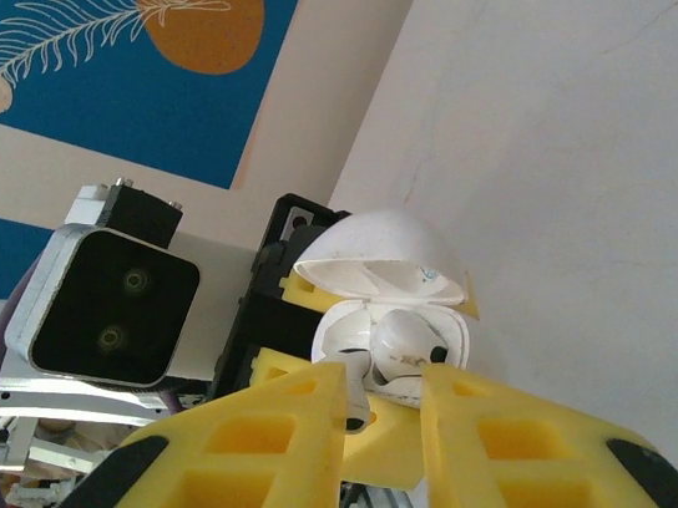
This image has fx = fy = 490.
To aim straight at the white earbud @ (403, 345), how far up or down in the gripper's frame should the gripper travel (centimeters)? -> up: 0.5
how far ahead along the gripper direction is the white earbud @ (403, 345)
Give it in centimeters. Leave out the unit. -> 0.5
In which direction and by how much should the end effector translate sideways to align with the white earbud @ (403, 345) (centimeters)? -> right: 0.4
